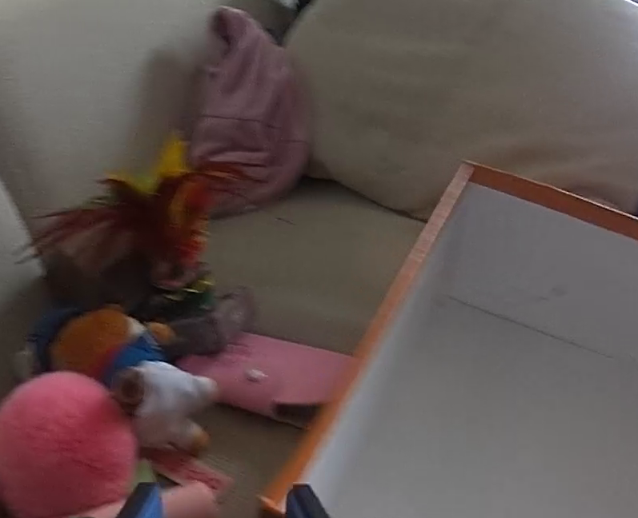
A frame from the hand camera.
What's the range from the camera to the surface at (x=499, y=57)? (in millimetres) A rough figure will do.
565 mm
Does the camera see the surface at (x=363, y=237) from a shorter distance than the box seen at (x=555, y=377)? True or false?
false
How far away does the surface at (x=365, y=316) sit from the point where this was shot? (in millimetres) A rough figure will do.
420 mm
Can you tell how far the surface at (x=332, y=318) is from the camera? (in millimetres) A rough figure will do.
423 mm
For this image, is the surface at (x=559, y=334) less than 200 mm away from the camera? True or false?
false
What depth does the camera see the surface at (x=499, y=360) at? (in millimetres) A rough figure will do.
390 mm
